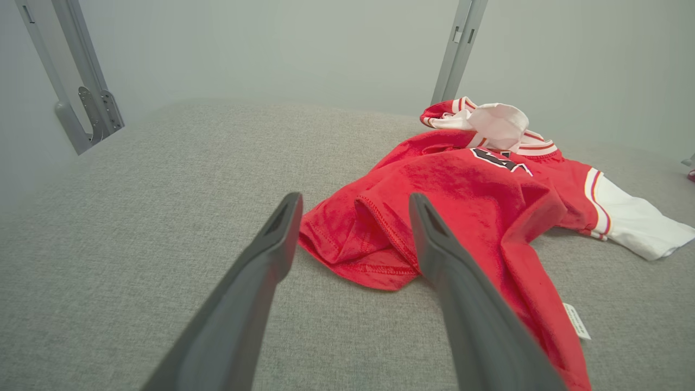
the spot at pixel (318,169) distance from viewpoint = 0.285 m
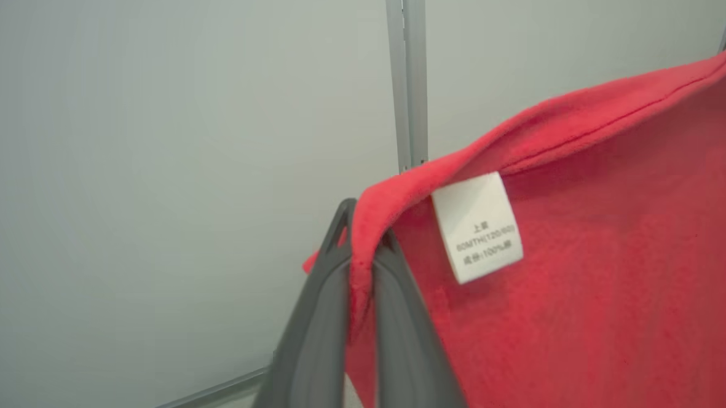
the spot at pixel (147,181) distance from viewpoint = 0.404 m
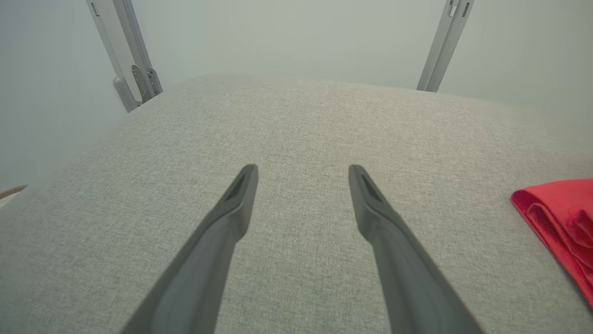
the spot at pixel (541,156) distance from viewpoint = 0.256 m
